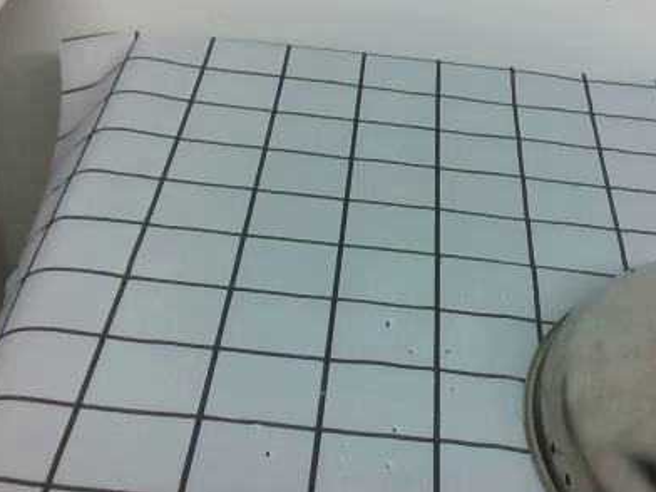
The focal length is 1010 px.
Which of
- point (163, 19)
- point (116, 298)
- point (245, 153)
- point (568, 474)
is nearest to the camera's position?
point (568, 474)

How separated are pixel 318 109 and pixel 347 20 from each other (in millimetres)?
92

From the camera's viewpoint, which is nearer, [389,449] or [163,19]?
[389,449]

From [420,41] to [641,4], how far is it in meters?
0.140

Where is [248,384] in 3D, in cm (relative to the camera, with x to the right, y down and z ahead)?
(-3.2, 5.6, 41.2)

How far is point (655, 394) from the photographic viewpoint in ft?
1.249

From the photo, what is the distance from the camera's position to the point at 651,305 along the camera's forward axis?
42.1cm

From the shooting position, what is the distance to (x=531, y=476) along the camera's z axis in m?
0.384

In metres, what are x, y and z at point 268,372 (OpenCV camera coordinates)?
(-0.025, 0.052, 0.418)

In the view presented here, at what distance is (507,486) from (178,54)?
14.22 inches

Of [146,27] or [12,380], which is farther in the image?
[146,27]

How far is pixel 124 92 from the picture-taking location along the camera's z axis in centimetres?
58.8

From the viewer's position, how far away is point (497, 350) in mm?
438

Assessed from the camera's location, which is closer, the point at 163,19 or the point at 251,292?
the point at 251,292

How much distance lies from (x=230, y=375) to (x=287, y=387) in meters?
0.024

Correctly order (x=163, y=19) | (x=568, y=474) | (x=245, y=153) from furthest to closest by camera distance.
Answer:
(x=163, y=19), (x=245, y=153), (x=568, y=474)

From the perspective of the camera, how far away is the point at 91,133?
0.557m

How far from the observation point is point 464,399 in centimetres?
41.4

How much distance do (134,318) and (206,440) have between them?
76 mm

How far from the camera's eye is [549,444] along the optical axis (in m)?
0.386

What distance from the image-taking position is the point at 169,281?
0.459 m

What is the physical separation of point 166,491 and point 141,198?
0.600 ft

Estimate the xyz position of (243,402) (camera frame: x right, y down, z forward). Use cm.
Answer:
(-3.4, 6.3, 40.3)
